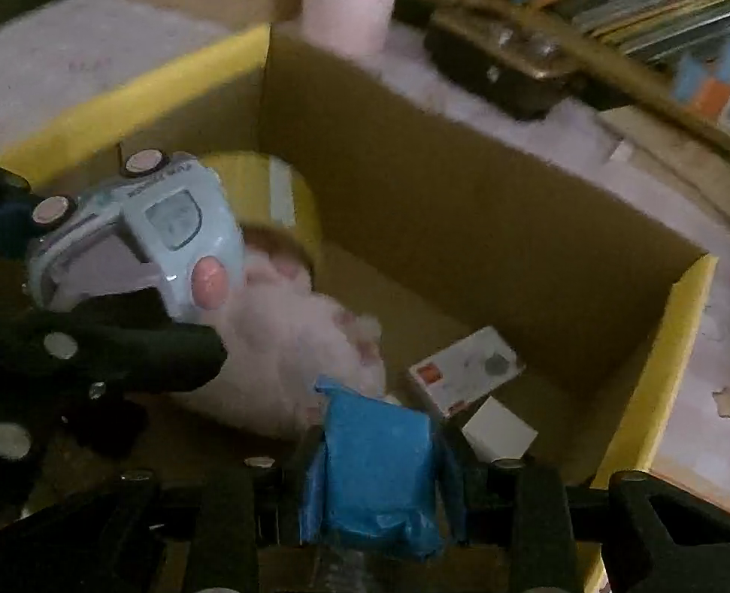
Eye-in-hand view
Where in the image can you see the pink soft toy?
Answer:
<310, 347>
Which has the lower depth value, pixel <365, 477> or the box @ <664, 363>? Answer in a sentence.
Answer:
When pixel <365, 477> and the box @ <664, 363> are compared by distance to the camera, the closer is pixel <365, 477>.
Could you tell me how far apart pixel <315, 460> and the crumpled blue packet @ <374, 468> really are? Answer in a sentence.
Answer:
In the real scene, pixel <315, 460> and the crumpled blue packet @ <374, 468> are separated by 18 millimetres, point to point.
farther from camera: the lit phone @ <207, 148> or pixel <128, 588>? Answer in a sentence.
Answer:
I don't see the lit phone anywhere in the frame.
